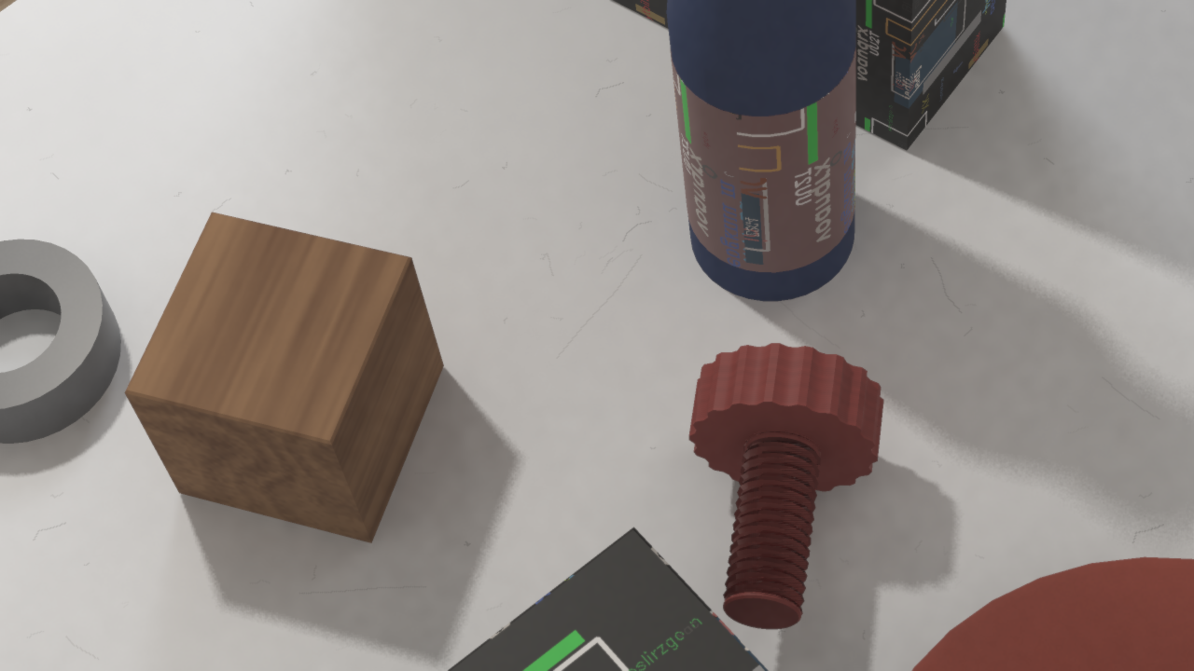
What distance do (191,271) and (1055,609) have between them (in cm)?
23.2

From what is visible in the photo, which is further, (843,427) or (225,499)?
(225,499)

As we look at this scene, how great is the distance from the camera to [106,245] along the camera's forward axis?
2.172 feet

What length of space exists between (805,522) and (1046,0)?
0.200 m

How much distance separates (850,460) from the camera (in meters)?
0.580

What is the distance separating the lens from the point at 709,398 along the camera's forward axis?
0.576m

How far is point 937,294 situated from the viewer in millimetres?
628

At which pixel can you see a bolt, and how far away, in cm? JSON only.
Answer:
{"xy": [780, 460], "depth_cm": 57.0}

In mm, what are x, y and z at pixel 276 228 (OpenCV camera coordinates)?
(-83, -27, 591)

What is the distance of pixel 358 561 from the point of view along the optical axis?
60.2cm

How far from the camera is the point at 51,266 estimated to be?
637 mm

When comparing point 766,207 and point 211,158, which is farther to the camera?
point 211,158

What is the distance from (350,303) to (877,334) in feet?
0.478

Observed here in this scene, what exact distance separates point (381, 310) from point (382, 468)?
0.047 metres

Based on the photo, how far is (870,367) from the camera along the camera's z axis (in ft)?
2.026

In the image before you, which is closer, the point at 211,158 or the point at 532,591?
the point at 532,591

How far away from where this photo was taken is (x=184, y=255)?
2.157 feet

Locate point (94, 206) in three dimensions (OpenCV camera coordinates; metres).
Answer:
(-0.147, -0.038, 0.670)
